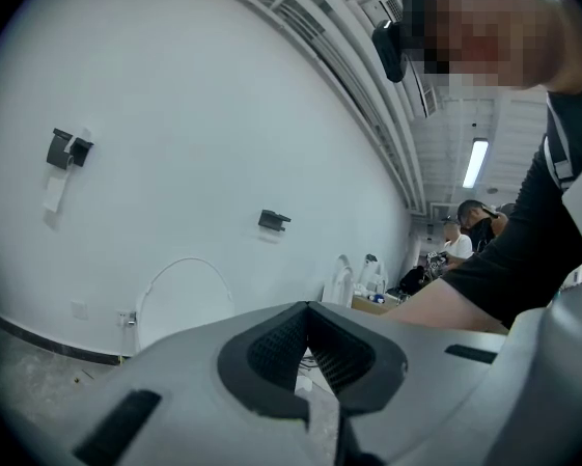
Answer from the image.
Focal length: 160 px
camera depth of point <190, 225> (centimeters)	71.2
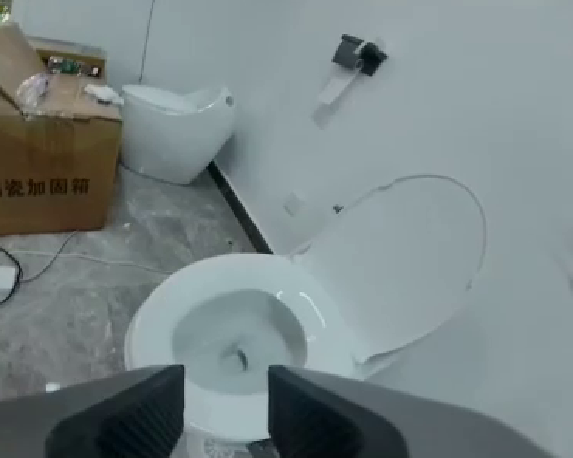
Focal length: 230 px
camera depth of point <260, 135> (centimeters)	133.7
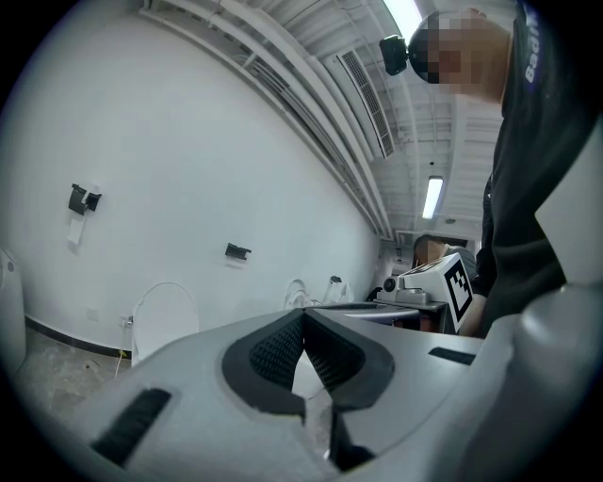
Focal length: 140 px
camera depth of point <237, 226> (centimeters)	106.2
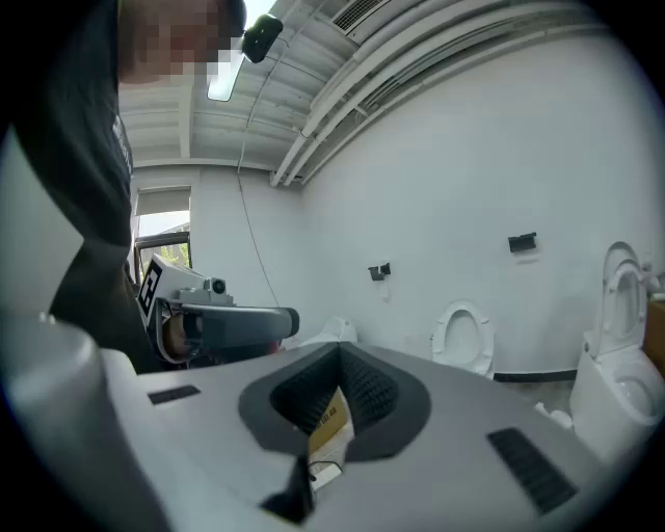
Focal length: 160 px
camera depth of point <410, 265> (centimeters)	123.4
